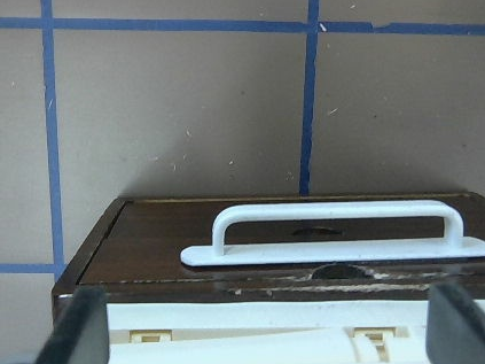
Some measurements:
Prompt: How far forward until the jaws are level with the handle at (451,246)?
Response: around 7.5 in

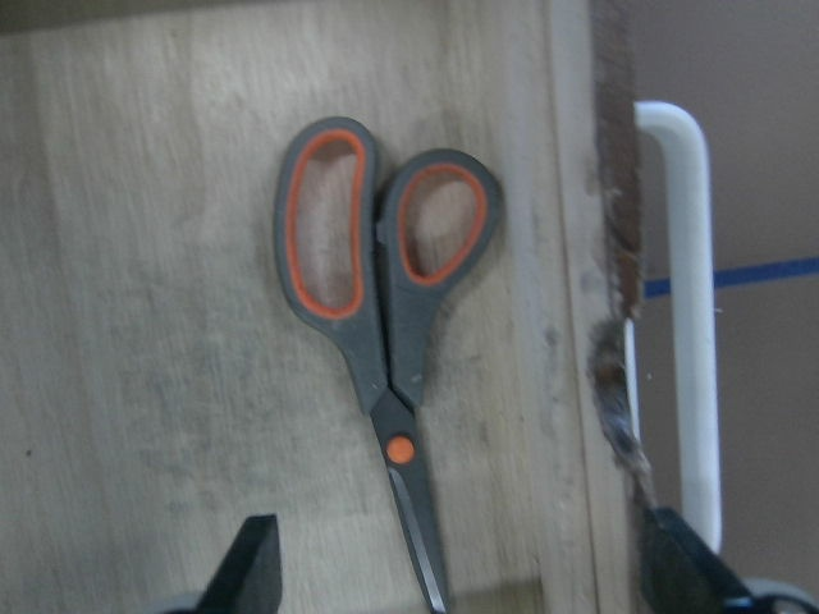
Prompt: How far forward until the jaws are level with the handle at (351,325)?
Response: around 2.1 in

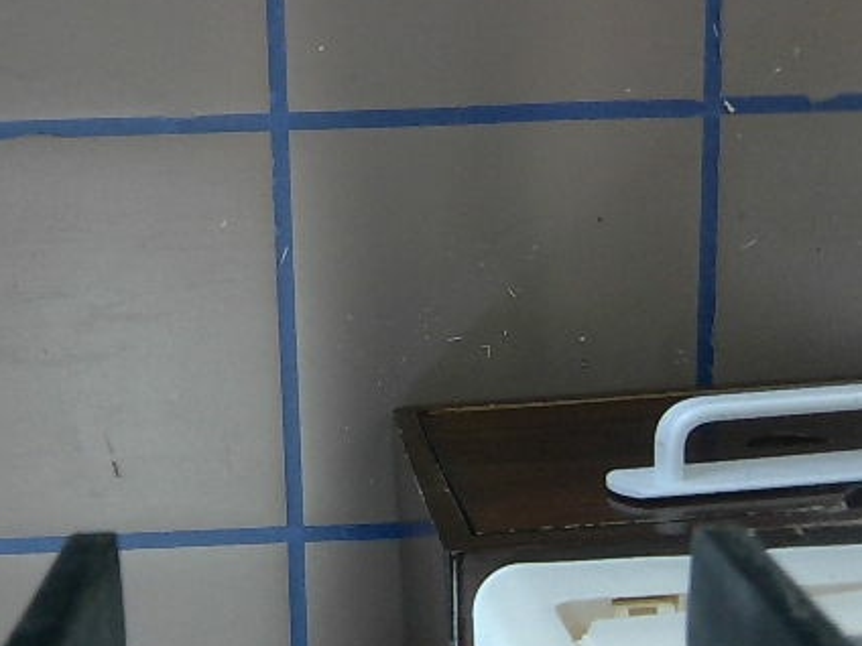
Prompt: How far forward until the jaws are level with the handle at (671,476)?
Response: around 8.2 in

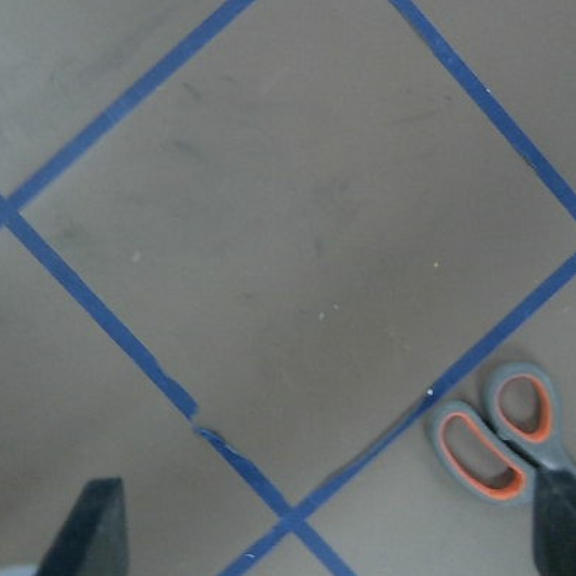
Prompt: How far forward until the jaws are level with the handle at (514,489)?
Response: around 8.5 in

